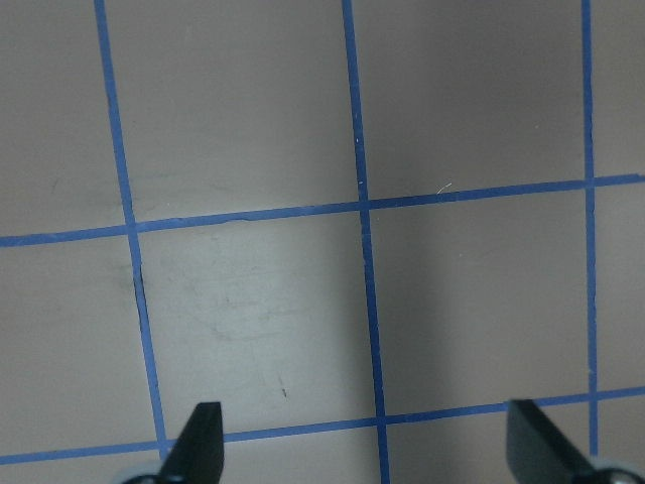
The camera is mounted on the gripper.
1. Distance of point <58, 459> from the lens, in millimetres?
506 mm
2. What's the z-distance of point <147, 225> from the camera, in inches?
18.9 in
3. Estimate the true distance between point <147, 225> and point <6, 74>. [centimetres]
19.9 cm
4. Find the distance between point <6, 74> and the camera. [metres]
0.456 m
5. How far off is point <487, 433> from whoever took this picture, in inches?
20.6 in
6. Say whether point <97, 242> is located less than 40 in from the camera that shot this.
yes
